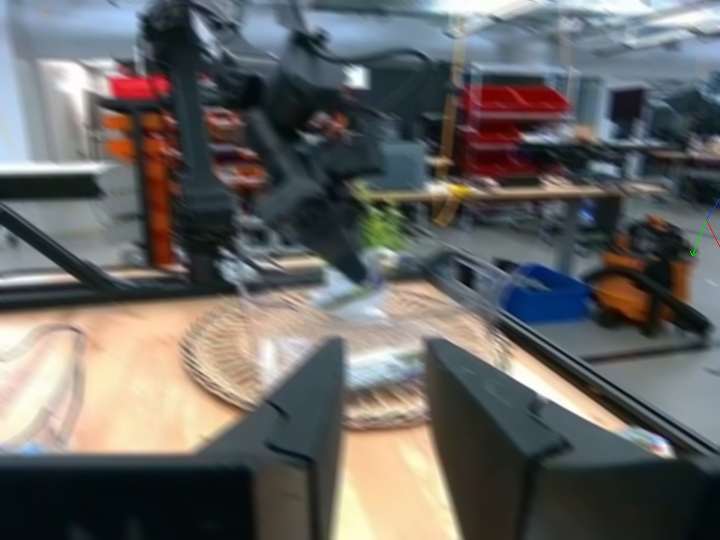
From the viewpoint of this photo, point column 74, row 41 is 14.7 feet away.
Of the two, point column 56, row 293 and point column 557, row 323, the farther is point column 557, row 323.
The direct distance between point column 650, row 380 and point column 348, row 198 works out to 8.0 feet.
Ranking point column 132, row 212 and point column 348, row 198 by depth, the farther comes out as point column 132, row 212.
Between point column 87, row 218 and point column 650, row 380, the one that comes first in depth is point column 650, row 380.
